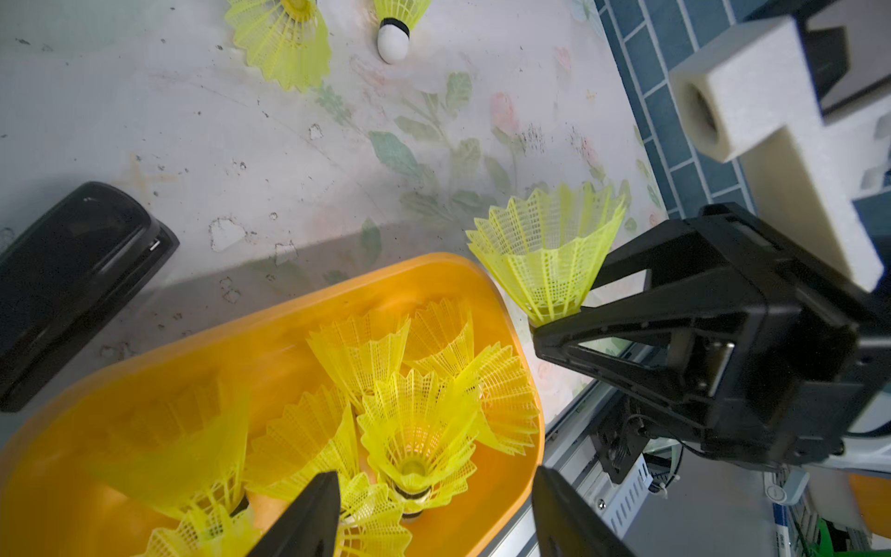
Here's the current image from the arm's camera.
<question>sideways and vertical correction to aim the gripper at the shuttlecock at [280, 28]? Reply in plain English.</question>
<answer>Move 11 cm left and 15 cm up.</answer>
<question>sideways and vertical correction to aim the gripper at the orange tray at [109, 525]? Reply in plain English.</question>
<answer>Move 15 cm left and 7 cm down.</answer>
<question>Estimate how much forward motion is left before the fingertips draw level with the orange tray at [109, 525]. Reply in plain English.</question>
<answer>About 2 cm.</answer>
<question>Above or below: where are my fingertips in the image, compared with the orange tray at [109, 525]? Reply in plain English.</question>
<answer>In the image, the fingertips are above the orange tray at [109, 525].</answer>
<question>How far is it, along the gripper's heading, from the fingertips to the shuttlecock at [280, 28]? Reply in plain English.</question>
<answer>22 cm forward.</answer>
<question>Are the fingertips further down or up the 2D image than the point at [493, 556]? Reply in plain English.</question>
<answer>The fingertips are further up in the 2D image.</answer>
